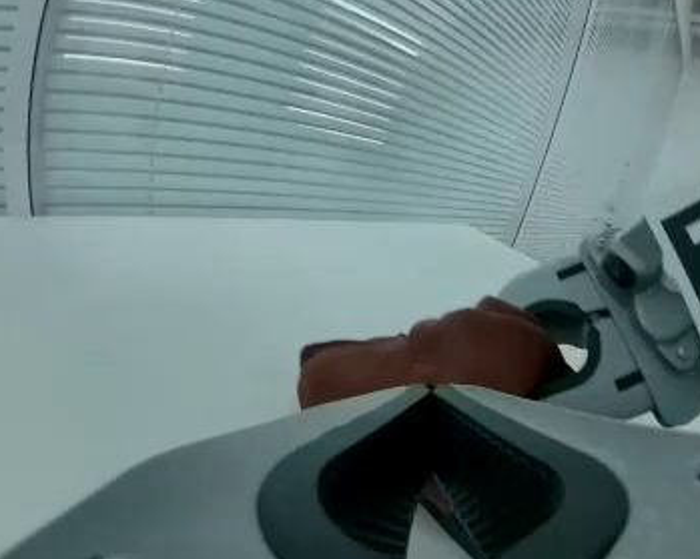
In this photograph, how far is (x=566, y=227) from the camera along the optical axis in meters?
1.01

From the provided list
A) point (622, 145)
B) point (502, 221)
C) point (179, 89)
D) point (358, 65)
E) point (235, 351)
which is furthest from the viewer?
point (622, 145)

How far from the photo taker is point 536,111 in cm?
60.9

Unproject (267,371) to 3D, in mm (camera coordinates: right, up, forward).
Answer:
(-67, -73, 247)

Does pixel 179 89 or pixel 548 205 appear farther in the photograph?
pixel 548 205

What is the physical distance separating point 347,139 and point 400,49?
0.17 meters

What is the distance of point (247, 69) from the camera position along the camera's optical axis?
1.120 feet

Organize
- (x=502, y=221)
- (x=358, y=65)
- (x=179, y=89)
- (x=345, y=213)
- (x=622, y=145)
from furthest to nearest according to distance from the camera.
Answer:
(x=622, y=145), (x=502, y=221), (x=345, y=213), (x=358, y=65), (x=179, y=89)

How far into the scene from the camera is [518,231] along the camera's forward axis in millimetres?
809

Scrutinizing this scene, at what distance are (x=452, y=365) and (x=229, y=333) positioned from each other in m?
0.20

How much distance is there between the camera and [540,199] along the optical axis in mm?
796

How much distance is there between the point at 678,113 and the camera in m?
1.21

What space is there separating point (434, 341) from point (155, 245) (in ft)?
1.13

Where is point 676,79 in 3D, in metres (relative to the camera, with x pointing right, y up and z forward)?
(2.247, 1.429, 1.041)

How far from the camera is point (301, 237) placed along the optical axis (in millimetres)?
460

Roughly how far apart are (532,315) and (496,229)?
28.01 inches

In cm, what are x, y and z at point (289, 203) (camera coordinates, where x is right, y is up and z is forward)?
(-9.7, 11.8, 47.8)

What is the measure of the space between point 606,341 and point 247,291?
317mm

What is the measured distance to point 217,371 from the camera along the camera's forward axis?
237 millimetres

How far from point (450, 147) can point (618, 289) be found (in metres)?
0.54

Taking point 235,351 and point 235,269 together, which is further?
point 235,269

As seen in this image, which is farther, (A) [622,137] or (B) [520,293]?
(A) [622,137]

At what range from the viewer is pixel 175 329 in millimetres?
259
